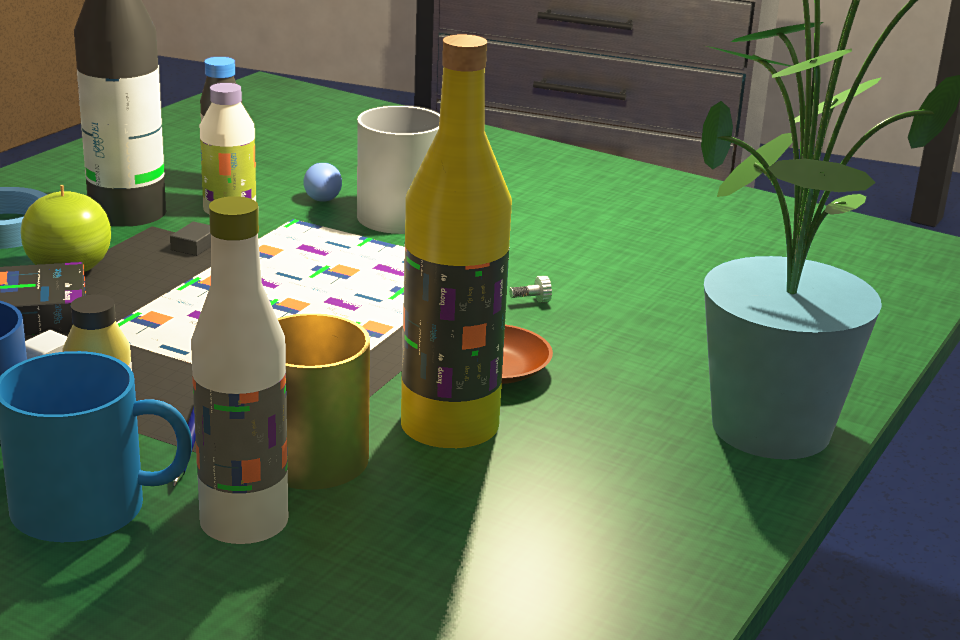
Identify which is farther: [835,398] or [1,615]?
[835,398]

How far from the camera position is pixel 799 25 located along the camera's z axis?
3.420ft

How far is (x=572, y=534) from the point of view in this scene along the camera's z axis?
101.0 centimetres

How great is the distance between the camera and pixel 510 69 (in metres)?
2.54

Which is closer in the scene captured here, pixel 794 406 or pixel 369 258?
pixel 794 406

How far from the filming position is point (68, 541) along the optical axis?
97.7cm

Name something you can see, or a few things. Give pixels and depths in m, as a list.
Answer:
- block [191,239]: 1.387 m

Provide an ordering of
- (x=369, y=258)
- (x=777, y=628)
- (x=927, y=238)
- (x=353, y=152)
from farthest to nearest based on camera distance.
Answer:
(x=777, y=628)
(x=353, y=152)
(x=927, y=238)
(x=369, y=258)

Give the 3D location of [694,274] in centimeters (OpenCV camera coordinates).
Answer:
(20.4, -4.3, 140.4)

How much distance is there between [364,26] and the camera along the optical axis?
3762 mm

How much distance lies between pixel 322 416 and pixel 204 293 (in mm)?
342

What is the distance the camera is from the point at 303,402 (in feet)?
3.33

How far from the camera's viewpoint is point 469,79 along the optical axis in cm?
100.1

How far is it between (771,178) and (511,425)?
10.68 inches

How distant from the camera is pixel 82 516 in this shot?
0.97 m

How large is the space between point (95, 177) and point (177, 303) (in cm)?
20.8

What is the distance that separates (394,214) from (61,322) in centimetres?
35.8

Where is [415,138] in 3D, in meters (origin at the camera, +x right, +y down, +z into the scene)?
(-0.062, -0.175, 1.418)
